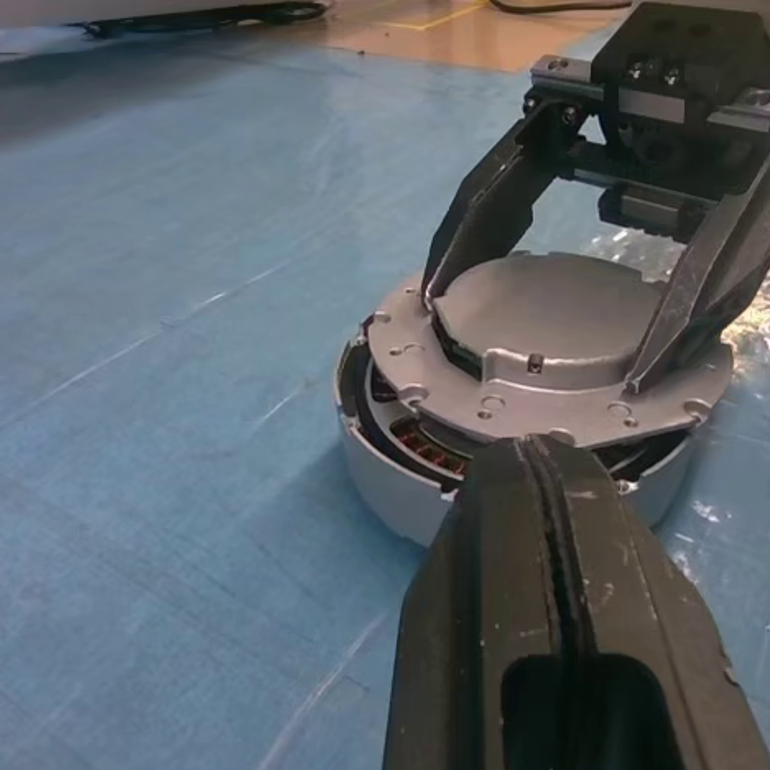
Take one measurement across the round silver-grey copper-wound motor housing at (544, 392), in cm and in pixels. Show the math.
True size ≈ 9.2 cm
Opposite edges: (339, 410), (729, 376)
Size in pixels = √((729 − 339)² + (410 − 376)²) = 391 px
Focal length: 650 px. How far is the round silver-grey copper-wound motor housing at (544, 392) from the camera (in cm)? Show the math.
Distance from the camera = focal length × true size ÷ size in pixels = 650 × 9.2 ÷ 391 = 15.3 cm
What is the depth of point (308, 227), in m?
0.304
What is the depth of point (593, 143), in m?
0.198
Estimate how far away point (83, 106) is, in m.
0.467
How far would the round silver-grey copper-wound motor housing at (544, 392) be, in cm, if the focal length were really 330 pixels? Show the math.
Distance from the camera = focal length × true size ÷ size in pixels = 330 × 9.2 ÷ 391 = 7.8 cm
